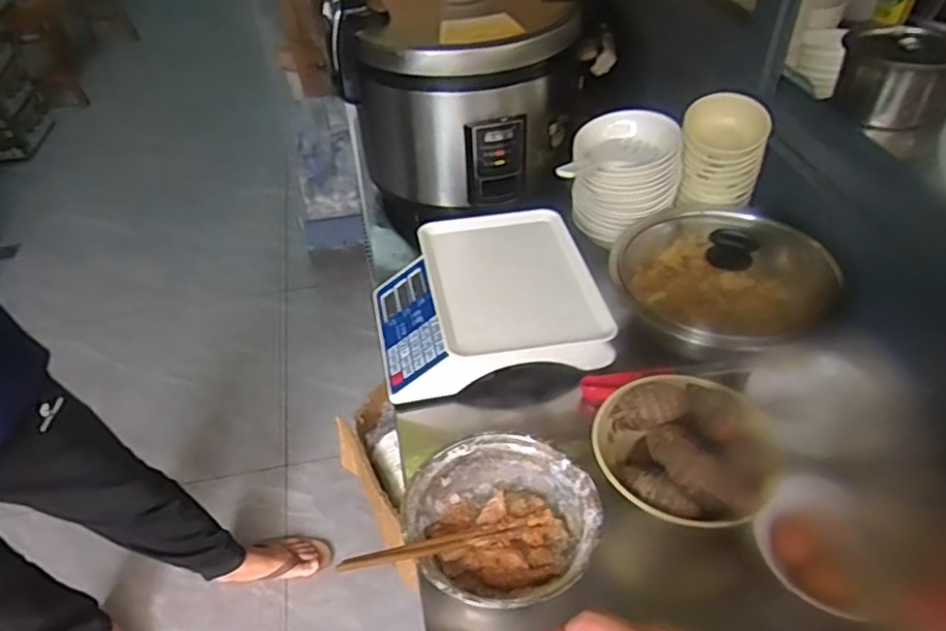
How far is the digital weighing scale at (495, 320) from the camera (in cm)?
93.8
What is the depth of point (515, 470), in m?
0.68
